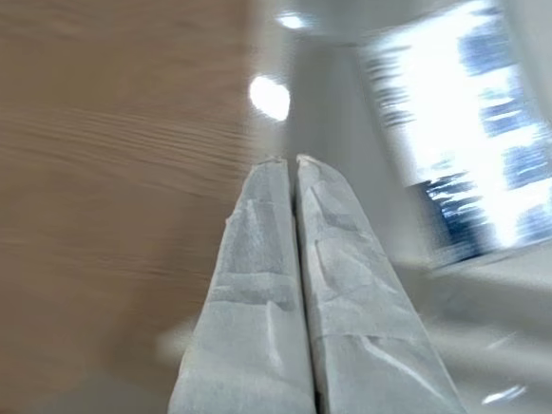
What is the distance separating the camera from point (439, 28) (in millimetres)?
469

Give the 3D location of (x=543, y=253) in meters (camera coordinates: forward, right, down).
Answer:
(0.500, 0.210, 0.037)

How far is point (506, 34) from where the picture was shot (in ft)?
1.508

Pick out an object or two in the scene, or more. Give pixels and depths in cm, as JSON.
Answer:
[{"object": "tissue pack", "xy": [467, 135], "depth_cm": 46.7}]

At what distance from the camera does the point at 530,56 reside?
1.593ft

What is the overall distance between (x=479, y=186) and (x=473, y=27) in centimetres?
11.7

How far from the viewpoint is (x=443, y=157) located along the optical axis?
1.553 feet

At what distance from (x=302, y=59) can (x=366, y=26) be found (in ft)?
0.398

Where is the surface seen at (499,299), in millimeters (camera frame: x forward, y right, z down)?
(514, 180, 76)

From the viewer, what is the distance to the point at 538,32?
1.579ft

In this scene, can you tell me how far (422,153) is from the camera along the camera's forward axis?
47.7 centimetres

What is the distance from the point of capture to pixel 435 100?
47.2cm

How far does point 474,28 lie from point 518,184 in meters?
0.119

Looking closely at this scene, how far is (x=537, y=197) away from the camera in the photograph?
0.459 metres
